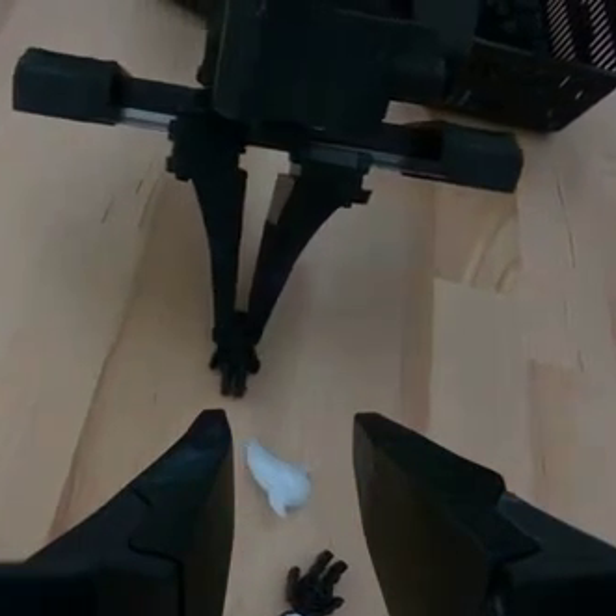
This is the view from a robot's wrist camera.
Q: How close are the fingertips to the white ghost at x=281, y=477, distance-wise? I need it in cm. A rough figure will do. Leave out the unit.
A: 13
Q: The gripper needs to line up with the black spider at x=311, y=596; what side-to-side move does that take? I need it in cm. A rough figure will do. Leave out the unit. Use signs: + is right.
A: +1
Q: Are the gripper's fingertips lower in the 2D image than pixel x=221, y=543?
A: No.
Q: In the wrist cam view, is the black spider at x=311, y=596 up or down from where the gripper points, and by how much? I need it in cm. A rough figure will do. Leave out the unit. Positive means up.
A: -10
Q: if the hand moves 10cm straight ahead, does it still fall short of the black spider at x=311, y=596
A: No.
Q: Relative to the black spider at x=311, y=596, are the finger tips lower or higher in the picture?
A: Higher.
